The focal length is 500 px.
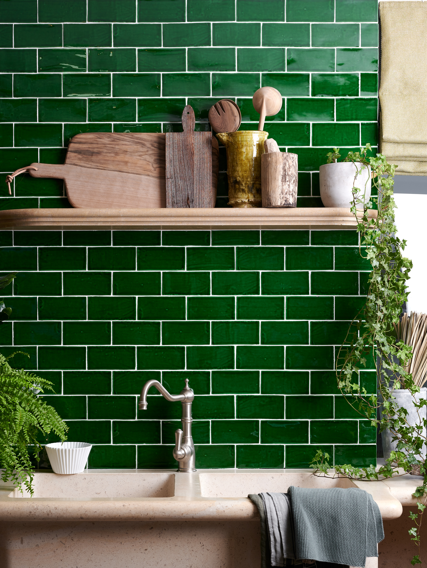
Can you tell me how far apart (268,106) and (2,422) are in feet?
4.20

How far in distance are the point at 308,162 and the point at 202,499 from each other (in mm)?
1161

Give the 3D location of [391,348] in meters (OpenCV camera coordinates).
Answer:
(0.57, 0.21, 1.61)

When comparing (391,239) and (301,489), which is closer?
(301,489)

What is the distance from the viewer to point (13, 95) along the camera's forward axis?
176 cm

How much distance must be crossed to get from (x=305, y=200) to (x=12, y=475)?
1.28 metres

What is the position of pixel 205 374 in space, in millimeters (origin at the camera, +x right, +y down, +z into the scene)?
(-29, 317, 1758)

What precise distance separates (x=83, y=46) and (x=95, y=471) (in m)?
1.48

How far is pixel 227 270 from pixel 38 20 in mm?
1098

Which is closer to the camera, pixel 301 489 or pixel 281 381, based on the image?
pixel 301 489

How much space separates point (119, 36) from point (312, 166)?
82 centimetres

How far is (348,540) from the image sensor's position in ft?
4.28

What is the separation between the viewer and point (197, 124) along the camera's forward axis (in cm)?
176

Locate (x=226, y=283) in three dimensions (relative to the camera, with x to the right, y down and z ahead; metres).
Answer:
(0.05, 0.00, 1.77)

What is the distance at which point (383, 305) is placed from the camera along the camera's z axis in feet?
5.32

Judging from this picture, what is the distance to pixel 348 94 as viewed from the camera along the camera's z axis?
1.77m

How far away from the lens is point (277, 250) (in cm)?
177

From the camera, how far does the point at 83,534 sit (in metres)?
1.41

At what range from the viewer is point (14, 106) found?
1.76m

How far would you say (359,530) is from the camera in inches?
51.4
